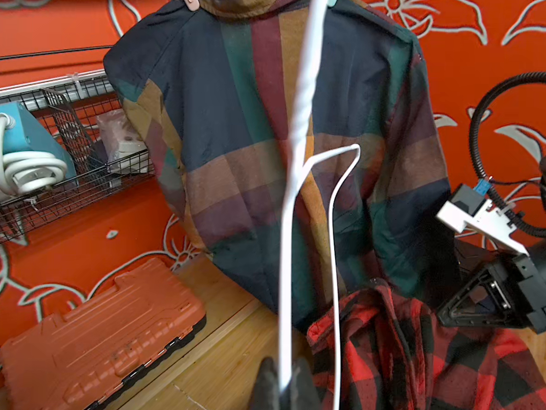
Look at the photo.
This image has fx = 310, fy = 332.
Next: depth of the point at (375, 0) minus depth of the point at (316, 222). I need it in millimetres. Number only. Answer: 284
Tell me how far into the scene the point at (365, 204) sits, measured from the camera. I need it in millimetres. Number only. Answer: 476
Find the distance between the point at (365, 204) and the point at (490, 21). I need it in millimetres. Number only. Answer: 411
